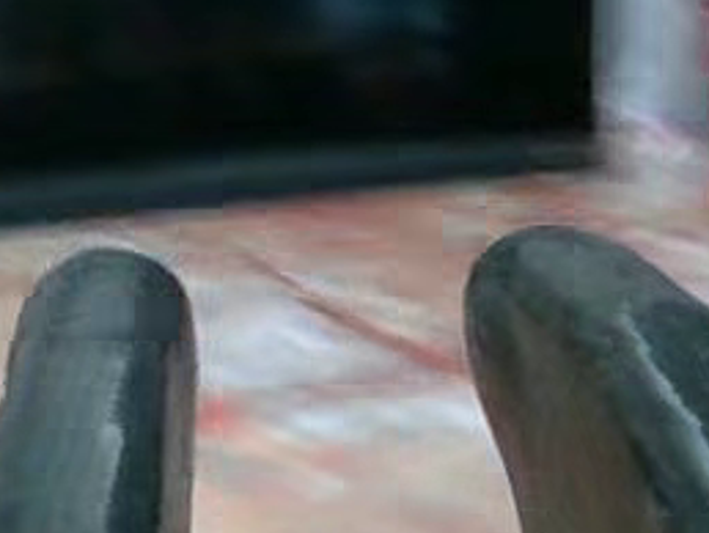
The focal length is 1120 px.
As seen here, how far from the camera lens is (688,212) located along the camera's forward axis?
0.845 metres

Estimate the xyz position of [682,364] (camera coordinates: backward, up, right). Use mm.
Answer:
(-75, -7, 22)

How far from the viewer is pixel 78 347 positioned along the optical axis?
7.6 centimetres

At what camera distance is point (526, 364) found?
0.303ft

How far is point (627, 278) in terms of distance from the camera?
88 millimetres

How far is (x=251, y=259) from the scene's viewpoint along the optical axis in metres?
0.790

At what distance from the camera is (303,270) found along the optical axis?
751mm

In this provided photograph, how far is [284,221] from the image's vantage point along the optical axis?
88.1 cm

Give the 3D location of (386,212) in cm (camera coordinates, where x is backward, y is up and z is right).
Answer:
(-88.5, 4.1, 2.2)

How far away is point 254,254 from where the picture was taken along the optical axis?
79.7 centimetres

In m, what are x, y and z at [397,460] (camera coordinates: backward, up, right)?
(-0.461, -0.083, 0.017)

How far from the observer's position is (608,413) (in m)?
0.074
